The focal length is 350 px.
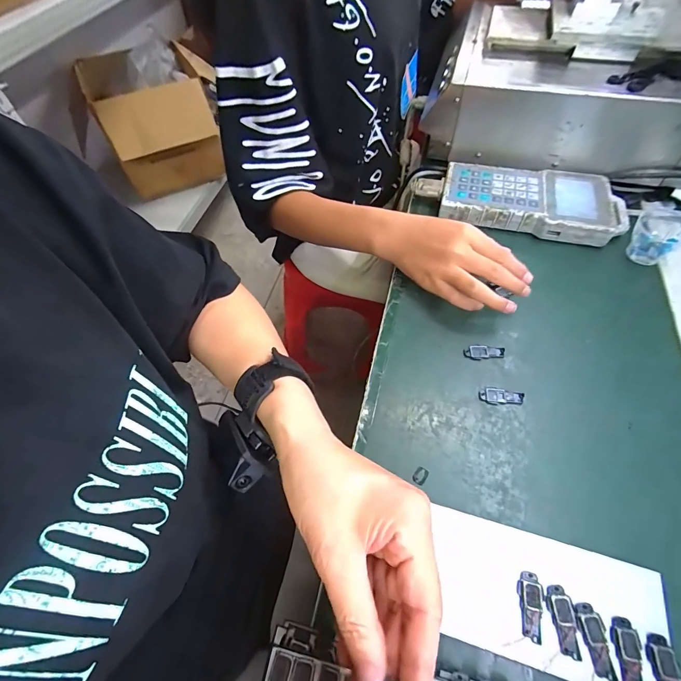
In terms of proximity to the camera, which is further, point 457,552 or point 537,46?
point 537,46

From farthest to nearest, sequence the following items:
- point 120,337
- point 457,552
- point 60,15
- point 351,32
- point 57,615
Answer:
point 60,15, point 351,32, point 457,552, point 120,337, point 57,615

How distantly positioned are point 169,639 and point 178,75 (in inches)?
52.47

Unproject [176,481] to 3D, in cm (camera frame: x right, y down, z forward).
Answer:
(-10.6, 9.1, 22.7)

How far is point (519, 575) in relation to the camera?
0.259 meters

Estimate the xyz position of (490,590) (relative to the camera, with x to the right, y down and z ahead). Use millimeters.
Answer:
(109, 182, 257)

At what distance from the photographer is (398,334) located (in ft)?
1.250

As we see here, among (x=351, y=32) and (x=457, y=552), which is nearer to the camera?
(x=457, y=552)

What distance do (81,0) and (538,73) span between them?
1.215m

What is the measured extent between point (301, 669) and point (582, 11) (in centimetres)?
70.6

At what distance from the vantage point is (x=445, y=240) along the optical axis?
1.175 ft

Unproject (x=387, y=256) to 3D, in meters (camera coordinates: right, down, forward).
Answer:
(0.055, -0.097, 0.407)

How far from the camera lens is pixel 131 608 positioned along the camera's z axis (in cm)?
19.9

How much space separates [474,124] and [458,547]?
48.4 centimetres

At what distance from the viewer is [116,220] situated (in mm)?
223

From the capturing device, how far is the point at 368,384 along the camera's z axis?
35.3 centimetres

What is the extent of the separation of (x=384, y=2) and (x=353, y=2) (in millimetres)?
95

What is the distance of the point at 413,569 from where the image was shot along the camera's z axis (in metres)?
0.172

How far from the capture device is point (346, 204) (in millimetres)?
442

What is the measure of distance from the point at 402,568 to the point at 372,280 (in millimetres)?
555

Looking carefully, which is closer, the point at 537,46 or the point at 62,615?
the point at 62,615

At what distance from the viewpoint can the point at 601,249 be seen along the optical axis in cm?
42.9

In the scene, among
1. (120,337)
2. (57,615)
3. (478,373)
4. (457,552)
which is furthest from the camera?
(478,373)
